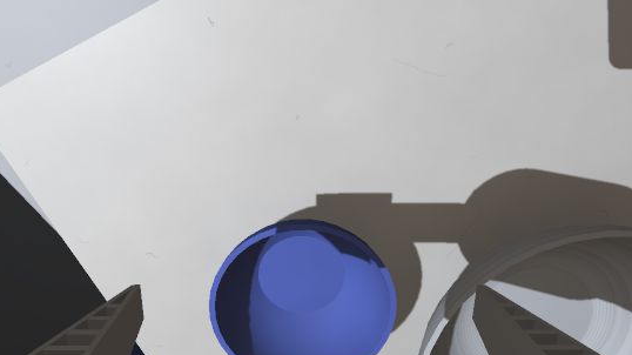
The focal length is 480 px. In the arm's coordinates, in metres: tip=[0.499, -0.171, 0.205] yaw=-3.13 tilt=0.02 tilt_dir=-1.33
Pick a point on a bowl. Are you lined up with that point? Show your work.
Bowl: pixel (302, 303)
Where the gripper would land: (302, 181)
Offset right in the image ≈ 0.000 m
Offset up in the image ≈ -0.074 m
Image right, in the arm's axes = (cos(yaw), sin(yaw)) = (cos(-3.13), sin(-3.13)) = (-1.000, -0.012)
Image up, in the arm's axes = (-sin(yaw), cos(yaw)) = (0.012, -1.000)
Move = offset right * image right + offset up * image up = 0.000 * (-1.000, -0.012) + (-0.074) * (0.012, -1.000) = (-0.001, 0.074) m
Target = tip + move = (0.499, -0.171) + (-0.001, 0.074) = (0.498, -0.097) m
Distance to move = sqrt((-0.001)^2 + 0.074^2) = 0.074 m
Lined up (within 0.02 m)? 0.074 >= 0.02, so no
